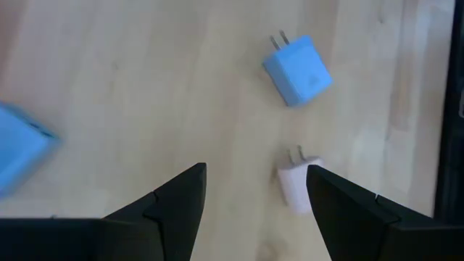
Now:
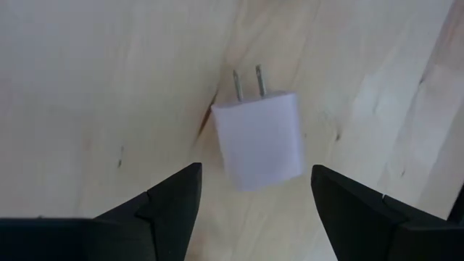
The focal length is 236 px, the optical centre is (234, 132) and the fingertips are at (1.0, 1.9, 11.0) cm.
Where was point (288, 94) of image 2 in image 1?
[320, 159]
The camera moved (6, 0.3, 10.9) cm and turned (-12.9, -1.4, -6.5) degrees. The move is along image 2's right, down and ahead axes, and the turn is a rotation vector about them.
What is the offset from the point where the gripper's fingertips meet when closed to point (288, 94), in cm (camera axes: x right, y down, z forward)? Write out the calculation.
Match in image 1: (320, 159)
Lens distortion: small
With the camera's turn undone = (320, 159) rotated by (12.9, 1.4, 6.5) degrees = (326, 116)
Parallax in x = 326 - 288 = 38 px
Pixels from centre = 326 - 234 = 92 px
Depth = (focal length · move right - pixels from centre · move ahead) / parallax = (236 · 6 - 92 · 10.9) / 38 = (1416 - 1002.8) / 38 = 413.2 / 38 = 10.9 cm
Right of the camera = (x - centre x) · depth / focal length = (288 - 234) · 10.9 / 236 = 2.5 cm
Down from the camera = (y - centre y) · depth / focal length = (94 - 132) · 10.9 / 236 = -1.8 cm
Offset = (right, down, depth) - fingertips = (2.5, -1.8, 10.9) - (1.0, 1.9, 11.0) = (1.5, -3.7, -0.1) cm
Is that point where the fingertips would close? no
